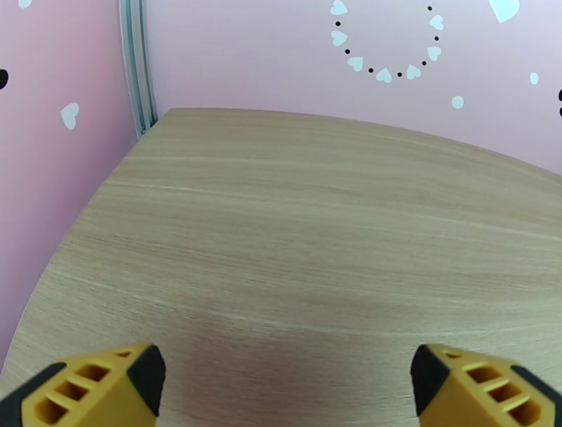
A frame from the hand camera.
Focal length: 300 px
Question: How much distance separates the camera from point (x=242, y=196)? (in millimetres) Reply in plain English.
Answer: Along the camera's viewing axis, point (x=242, y=196) is 287 millimetres out.

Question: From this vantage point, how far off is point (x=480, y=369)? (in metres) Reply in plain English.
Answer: The estimated depth of point (x=480, y=369) from the camera is 0.07 metres.

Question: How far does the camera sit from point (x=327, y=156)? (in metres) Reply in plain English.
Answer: Point (x=327, y=156) appears at a camera distance of 0.34 metres.

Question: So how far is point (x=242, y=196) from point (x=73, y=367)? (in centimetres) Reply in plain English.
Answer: Point (x=242, y=196) and point (x=73, y=367) sit about 24 centimetres from each other.

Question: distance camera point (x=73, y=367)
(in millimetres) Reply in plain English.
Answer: The distance from the camera to point (x=73, y=367) is 60 millimetres.

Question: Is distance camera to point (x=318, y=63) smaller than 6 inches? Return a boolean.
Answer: False

